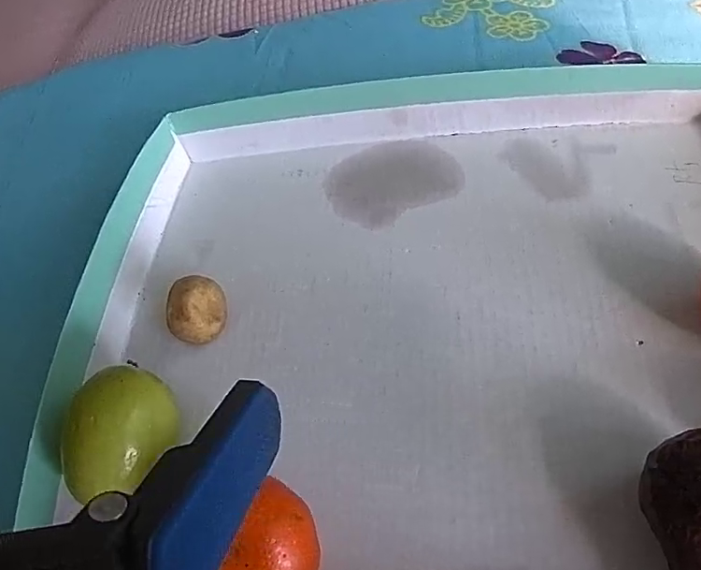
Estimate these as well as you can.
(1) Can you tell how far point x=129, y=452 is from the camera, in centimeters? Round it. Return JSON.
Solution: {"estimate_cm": 16}
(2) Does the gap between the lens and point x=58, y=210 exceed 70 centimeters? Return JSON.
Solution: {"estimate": false}
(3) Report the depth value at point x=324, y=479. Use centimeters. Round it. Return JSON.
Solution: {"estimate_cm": 17}
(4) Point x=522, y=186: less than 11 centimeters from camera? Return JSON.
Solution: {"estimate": false}
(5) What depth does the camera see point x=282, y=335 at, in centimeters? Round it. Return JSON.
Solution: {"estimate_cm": 21}
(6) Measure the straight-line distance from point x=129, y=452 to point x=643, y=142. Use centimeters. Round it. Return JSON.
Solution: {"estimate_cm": 23}
